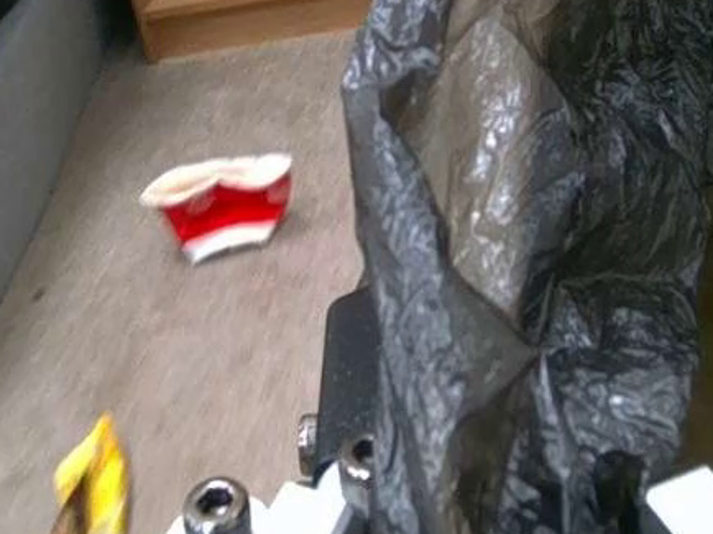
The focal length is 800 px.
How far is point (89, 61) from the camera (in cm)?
108.6
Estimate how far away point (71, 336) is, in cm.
80.8
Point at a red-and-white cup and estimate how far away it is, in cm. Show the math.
Position in the image: (219, 206)
Endpoints: (168, 220), (290, 185)
Span in pixels = √((290 − 168)² + (220 − 185)²) = 127 px
Real span ≈ 13.5 cm
Depth = focal length × real span / span in pixels = 800 × 13.5 / 127 = 85.0 cm
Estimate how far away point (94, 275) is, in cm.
86.9
